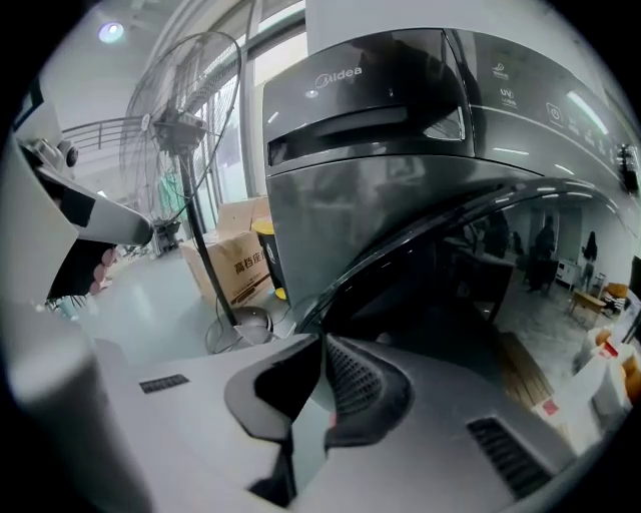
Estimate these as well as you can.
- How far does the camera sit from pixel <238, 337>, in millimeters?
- 752 mm or so.
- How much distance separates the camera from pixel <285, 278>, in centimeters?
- Close to 23 cm.
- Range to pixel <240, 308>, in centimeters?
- The camera is 100 cm from pixel <240, 308>.
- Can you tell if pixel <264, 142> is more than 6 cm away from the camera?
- Yes.
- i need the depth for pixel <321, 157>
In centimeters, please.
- It's about 12 cm away.
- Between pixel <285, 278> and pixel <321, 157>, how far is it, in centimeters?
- About 17 cm apart.
